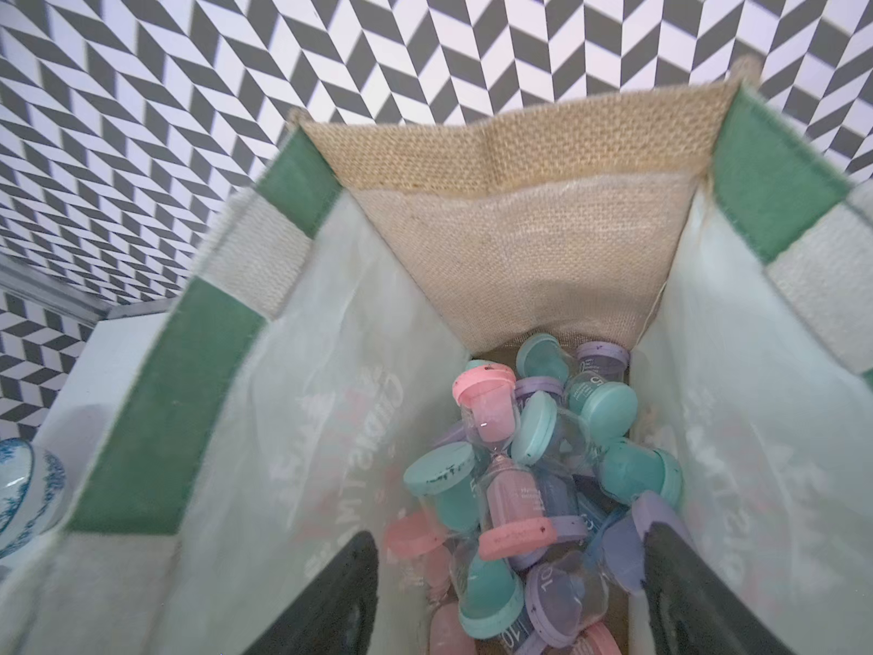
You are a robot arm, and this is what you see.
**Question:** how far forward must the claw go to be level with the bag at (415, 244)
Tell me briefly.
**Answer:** About 13.9 cm.

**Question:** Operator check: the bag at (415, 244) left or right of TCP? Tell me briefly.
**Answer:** From what I can see, left.

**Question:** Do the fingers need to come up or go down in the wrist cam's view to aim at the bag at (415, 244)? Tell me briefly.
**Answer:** Shift up.

